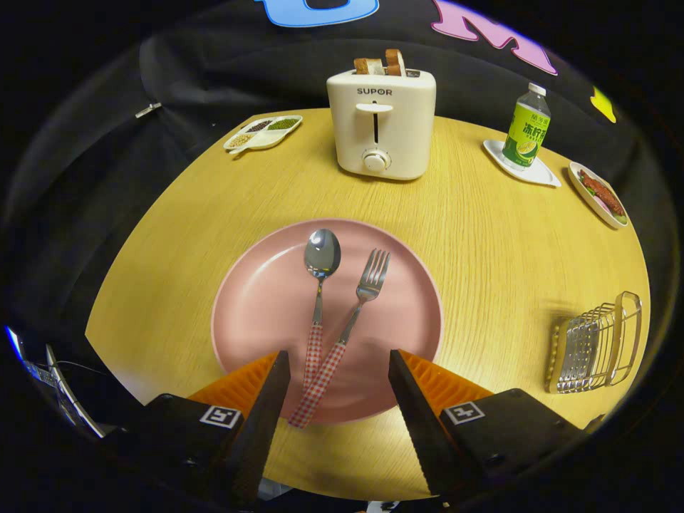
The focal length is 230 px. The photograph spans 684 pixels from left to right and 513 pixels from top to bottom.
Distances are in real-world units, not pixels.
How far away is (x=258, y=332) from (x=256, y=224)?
0.520ft

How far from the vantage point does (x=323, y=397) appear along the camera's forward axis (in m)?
0.158

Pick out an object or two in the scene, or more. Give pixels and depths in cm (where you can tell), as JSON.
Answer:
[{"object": "fork", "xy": [358, 306], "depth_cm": 20.4}, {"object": "wire cutlery holder", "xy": [594, 345]}, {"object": "toaster", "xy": [382, 125], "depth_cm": 22.2}, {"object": "bottle", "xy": [527, 128]}, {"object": "spoon", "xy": [321, 285], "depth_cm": 21.8}, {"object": "pink plate", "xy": [256, 300], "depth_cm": 21.3}]

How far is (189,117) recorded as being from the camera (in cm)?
58.8

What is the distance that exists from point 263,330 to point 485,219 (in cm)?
29.0

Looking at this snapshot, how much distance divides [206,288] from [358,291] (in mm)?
175

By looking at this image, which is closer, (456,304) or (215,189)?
(456,304)

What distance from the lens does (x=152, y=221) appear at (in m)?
0.330

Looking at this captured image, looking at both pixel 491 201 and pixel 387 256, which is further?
pixel 491 201

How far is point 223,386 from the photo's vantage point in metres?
0.088

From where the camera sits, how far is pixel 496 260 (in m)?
0.218

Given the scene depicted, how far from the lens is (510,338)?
170mm

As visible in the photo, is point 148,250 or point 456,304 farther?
point 148,250

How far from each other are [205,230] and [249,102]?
636 millimetres

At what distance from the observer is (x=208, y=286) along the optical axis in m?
0.240

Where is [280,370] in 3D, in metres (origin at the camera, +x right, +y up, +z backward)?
(-0.037, -0.079, -0.122)

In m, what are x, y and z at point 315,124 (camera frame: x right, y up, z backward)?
(-0.060, 0.357, -0.465)

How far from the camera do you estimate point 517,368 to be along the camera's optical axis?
151 millimetres
